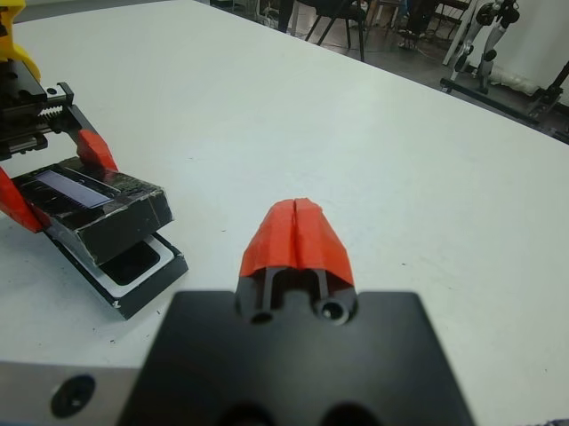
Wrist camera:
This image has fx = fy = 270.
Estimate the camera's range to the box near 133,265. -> 16.8cm
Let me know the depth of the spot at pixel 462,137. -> 36.7cm
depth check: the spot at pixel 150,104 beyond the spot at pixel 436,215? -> yep
